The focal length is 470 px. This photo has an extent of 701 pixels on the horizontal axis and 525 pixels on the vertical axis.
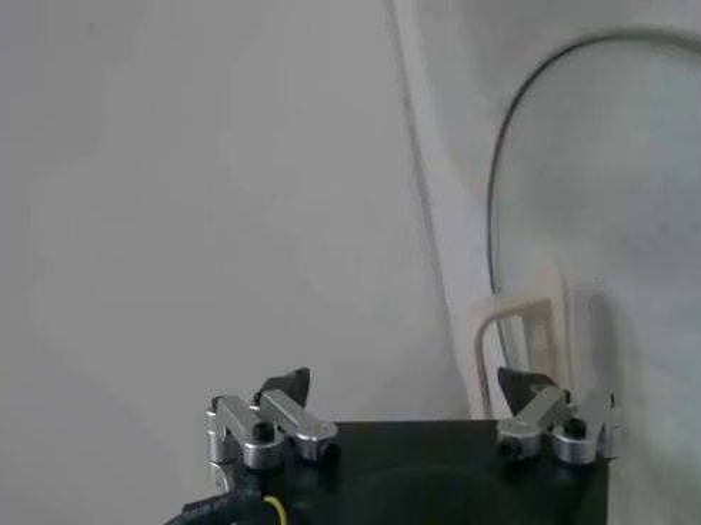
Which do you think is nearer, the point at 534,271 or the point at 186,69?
the point at 534,271

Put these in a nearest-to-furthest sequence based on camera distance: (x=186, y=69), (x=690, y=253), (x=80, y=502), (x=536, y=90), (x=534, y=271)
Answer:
(x=690, y=253)
(x=536, y=90)
(x=534, y=271)
(x=186, y=69)
(x=80, y=502)

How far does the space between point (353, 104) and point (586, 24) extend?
0.367 m

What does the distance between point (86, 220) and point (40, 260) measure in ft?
0.220

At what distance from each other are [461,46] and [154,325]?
1.444 ft

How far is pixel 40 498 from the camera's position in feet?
1.889

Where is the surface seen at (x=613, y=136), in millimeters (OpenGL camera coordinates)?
(106, 51, -183)

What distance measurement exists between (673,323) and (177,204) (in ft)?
1.600

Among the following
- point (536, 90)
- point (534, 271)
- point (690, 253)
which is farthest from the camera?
point (534, 271)

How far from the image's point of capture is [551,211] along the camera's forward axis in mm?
248

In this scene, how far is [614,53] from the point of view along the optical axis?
0.563 ft

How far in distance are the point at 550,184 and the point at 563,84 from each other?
0.053m

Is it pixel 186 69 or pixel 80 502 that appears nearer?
pixel 186 69

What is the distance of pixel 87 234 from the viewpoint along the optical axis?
0.531 m

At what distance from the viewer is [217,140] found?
525mm

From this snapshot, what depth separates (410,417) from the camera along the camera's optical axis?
600mm

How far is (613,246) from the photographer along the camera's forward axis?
0.652 ft

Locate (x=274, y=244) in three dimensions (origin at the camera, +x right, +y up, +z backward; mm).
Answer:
(-86, 21, -549)

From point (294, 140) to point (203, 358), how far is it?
0.906 ft

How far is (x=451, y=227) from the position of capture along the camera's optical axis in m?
0.461

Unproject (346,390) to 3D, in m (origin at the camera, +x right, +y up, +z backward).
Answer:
(-0.005, -0.159, -0.587)

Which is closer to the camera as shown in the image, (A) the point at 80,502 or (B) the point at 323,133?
(B) the point at 323,133

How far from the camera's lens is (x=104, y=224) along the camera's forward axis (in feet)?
1.740
